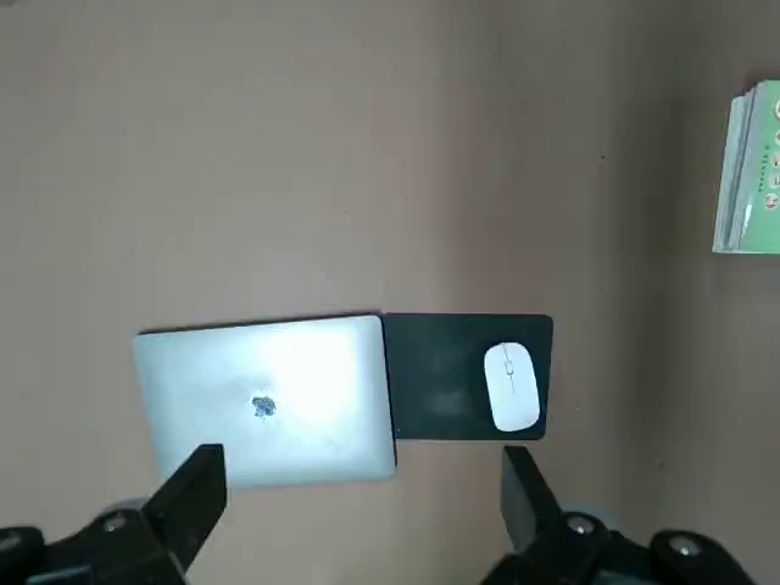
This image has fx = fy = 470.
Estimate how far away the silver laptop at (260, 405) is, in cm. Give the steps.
Physical size ≈ 30.3 cm
Edges: (148, 415), (388, 395)
Size in pixels = sqrt((388 - 148)^2 + (415 - 395)^2) = 241 px
Depth = focal length * physical size / size in pixels = 470 * 30.3 / 241 = 59.1 cm
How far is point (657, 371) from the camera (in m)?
0.578
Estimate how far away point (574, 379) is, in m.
0.580
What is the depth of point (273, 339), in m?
0.564
